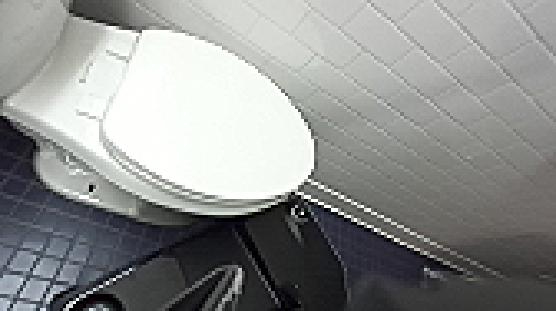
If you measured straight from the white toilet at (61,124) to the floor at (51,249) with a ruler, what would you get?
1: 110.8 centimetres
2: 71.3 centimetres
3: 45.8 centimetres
3
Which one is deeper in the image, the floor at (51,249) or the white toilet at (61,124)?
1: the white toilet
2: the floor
2
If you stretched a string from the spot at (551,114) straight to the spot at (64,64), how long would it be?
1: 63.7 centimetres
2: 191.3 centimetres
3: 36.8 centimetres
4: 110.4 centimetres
4
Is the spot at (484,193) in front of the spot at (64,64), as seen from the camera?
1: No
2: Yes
1
